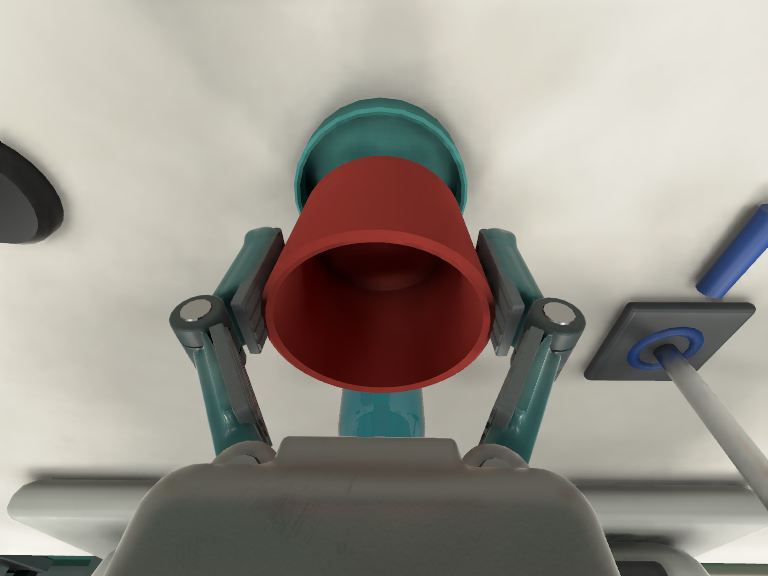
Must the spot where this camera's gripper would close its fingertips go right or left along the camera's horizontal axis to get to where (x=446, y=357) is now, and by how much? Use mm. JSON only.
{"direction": "right", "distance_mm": 27}

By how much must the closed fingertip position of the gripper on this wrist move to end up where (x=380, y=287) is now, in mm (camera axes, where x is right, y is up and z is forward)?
(0, -10, 49)

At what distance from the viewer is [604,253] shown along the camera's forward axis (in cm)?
22.1

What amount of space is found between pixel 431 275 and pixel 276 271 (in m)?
0.094

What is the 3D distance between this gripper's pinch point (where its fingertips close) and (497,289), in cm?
4.7

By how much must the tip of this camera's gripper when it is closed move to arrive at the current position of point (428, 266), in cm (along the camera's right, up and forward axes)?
(2.4, 0.1, 3.9)

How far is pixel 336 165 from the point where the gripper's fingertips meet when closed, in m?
0.075

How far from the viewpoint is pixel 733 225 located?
0.207 metres

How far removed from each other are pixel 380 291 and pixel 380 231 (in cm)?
9.4

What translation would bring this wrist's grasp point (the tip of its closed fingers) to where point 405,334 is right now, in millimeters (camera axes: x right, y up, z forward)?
(12, -32, 25)

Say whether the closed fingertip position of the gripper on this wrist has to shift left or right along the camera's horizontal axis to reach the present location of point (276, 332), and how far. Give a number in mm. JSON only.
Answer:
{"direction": "left", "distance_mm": 37}

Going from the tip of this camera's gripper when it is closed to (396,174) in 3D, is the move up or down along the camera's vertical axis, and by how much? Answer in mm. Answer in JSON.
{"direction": "up", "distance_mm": 32}

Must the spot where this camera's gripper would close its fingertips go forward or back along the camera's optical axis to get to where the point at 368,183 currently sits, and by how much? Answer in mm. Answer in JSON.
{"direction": "back", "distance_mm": 18}

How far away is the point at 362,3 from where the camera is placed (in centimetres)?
14.1

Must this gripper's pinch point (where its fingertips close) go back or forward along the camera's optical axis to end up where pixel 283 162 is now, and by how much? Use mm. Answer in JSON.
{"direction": "forward", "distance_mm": 48}

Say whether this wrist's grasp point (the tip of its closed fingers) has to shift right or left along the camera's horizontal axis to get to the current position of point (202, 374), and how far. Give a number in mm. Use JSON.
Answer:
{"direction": "left", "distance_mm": 46}

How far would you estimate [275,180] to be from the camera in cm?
19.1

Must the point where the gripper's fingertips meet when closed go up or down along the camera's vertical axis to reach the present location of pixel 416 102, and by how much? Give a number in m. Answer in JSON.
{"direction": "up", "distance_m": 0.080}

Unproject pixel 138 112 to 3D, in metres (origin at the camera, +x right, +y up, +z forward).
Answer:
(-0.121, 0.087, 0.169)

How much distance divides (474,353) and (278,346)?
0.072 metres
